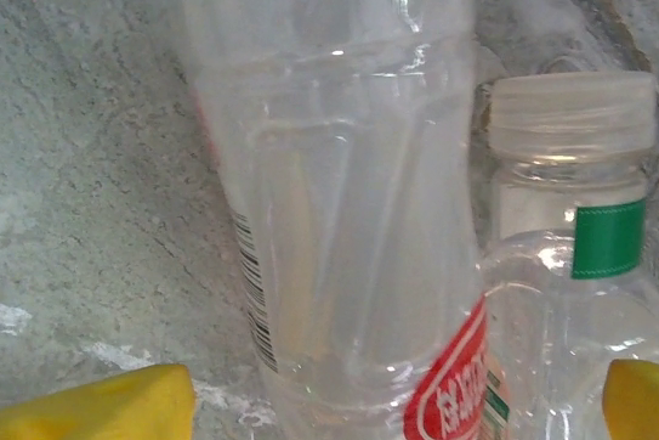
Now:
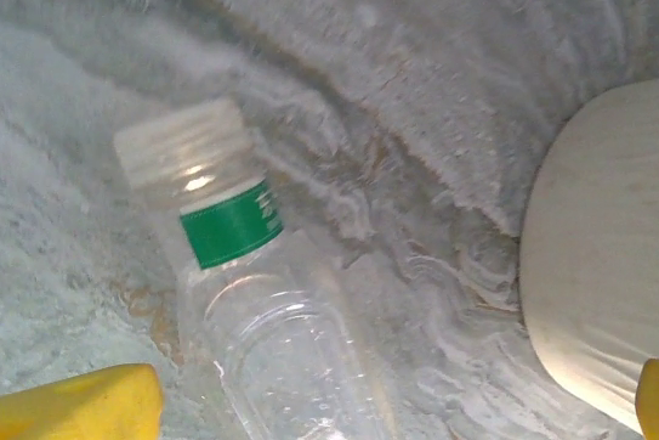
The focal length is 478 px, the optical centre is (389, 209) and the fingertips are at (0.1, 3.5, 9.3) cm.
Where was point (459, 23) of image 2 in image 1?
out of view
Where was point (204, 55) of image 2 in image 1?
[549, 9]
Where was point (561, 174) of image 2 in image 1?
out of view
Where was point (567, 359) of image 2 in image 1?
out of view
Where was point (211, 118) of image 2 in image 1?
[633, 99]
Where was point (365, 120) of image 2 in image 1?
out of view
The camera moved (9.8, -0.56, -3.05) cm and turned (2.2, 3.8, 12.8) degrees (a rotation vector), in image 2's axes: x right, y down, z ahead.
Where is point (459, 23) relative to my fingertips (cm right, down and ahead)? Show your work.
Same point in image 1: out of view, so can't triangulate
Estimated depth ≈ 24.5 cm
Right of the camera = (x - centre x) * depth / focal length = (459 - 389) * 24.5 / 478 = 3.6 cm
Down from the camera = (y - centre y) * depth / focal length = (23 - 209) * 24.5 / 478 = -9.5 cm
Offset = (right, down, depth) - fingertips = (3.6, -9.5, 24.5) - (0.1, 3.5, 9.3) = (3.5, -13.0, 15.2) cm
Between the fingers? no
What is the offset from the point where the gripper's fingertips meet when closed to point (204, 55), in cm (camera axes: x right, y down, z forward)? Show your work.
Same point in image 1: (549, 9)
Lens distortion: small
Corrected for the turn = (549, 9) rotated by (-2.2, -3.8, -12.8) degrees = (468, 7)
Shift in x = 468 - 204 = 264 px
Pixels from centre = 468 - 389 = 79 px
Depth = (focal length * move right - pixels from centre * move ahead) / shift = (478 * 9.8 - 79 * (-3.05)) / 264 = (4684.4 - (-240.95)) / 264 = 4925.35 / 264 = 18.7 cm
Right of the camera = (x - centre x) * depth / focal length = (204 - 389) * 18.7 / 478 = -7.2 cm
Down from the camera = (y - centre y) * depth / focal length = (55 - 209) * 18.7 / 478 = -6.0 cm
Offset = (right, down, depth) - fingertips = (-7.2, -6.0, 18.7) - (0.1, 3.5, 9.3) = (-7.3, -9.5, 9.4) cm
Between the fingers? no
